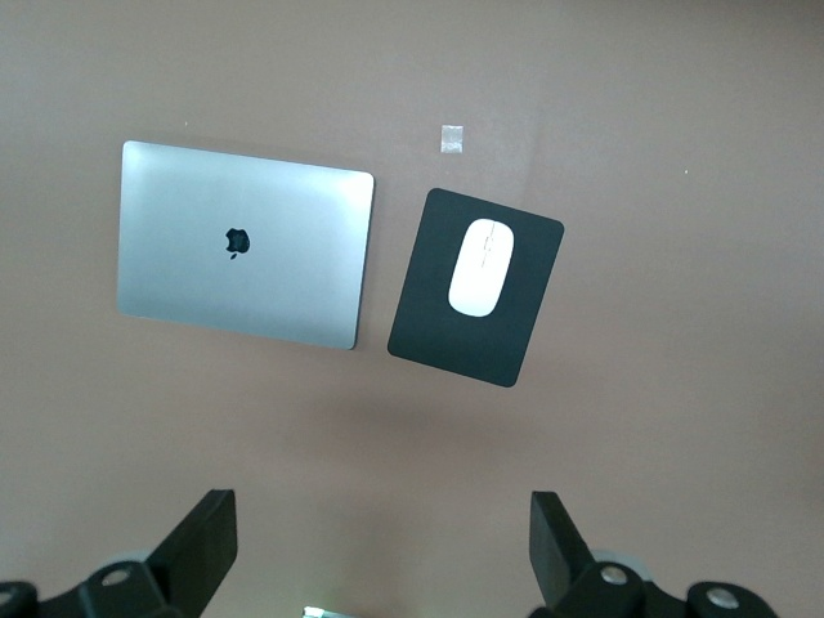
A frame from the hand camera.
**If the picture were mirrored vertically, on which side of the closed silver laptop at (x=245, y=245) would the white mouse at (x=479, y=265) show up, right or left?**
Right.

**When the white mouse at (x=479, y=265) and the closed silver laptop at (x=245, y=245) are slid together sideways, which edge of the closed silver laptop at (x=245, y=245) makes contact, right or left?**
Right.

